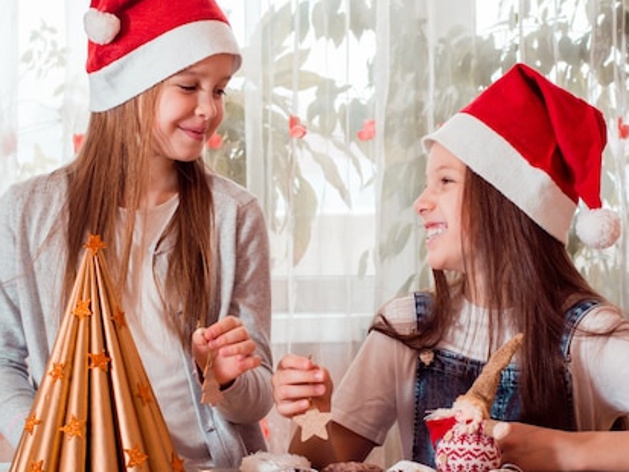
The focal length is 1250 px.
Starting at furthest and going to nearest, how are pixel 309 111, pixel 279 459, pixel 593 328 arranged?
pixel 309 111, pixel 593 328, pixel 279 459

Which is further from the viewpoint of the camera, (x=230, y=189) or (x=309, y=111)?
(x=309, y=111)

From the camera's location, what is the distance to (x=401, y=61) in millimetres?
2549

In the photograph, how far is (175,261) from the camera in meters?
1.79

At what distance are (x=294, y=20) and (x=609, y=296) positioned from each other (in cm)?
87

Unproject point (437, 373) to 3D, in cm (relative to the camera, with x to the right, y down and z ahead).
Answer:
(18, 20, 179)

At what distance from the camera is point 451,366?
1782 millimetres

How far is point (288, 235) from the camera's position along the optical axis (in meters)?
2.52

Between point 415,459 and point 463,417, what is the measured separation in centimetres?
47

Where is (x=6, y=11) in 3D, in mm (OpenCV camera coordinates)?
(-623, -455, 2531)

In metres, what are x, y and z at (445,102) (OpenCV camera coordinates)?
(0.27, -0.27, 2.55)

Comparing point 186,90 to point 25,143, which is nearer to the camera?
point 186,90

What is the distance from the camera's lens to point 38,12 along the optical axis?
254 centimetres

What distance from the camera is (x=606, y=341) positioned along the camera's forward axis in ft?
5.55

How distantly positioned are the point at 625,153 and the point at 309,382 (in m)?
1.40

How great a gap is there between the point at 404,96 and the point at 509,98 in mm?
767

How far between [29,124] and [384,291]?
797 millimetres

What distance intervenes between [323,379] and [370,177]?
3.87 ft

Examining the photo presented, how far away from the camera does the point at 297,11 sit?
2518 millimetres

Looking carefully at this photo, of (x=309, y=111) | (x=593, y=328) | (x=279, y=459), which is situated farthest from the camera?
(x=309, y=111)

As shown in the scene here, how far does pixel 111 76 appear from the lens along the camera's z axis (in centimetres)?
180

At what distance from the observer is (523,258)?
176 cm

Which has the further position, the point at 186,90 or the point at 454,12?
the point at 454,12
